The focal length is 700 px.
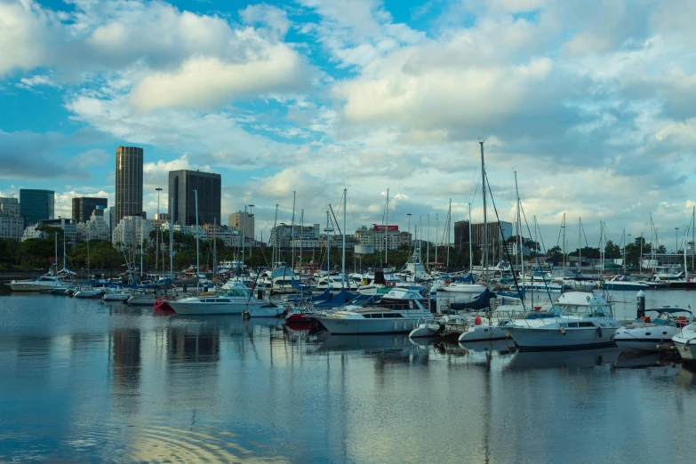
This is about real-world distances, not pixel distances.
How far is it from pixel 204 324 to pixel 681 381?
36.7m

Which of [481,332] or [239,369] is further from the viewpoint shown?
[481,332]

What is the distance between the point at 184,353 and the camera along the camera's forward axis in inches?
1453

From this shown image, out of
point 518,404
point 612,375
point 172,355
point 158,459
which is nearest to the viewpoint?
point 158,459

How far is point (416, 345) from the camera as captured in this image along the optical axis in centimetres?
4066

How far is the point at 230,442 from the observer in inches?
715

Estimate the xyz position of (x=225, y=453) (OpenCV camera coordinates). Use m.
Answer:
(-3.01, 5.44, 17.09)

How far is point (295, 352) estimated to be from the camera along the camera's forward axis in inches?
1459

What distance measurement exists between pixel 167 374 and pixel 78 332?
21.5m

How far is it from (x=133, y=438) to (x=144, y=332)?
31.4 metres

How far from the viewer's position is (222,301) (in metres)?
63.6

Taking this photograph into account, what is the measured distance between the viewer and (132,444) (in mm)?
17781

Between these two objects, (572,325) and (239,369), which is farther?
(572,325)

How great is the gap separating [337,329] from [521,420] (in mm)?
24673

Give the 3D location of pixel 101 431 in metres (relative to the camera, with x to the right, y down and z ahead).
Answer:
(-6.79, 5.50, 19.20)

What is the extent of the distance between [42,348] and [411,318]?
22.4m

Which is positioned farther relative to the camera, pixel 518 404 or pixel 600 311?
pixel 600 311

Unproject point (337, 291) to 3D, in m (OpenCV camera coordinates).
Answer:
(-1.18, 6.56, 77.31)

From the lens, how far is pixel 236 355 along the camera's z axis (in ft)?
118

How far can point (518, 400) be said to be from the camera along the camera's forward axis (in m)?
24.3

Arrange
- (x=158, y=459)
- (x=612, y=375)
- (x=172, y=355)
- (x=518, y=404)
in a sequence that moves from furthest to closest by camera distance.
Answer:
1. (x=172, y=355)
2. (x=612, y=375)
3. (x=518, y=404)
4. (x=158, y=459)

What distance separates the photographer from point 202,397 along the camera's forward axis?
79.0ft

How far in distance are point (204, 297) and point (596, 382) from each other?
4247 centimetres
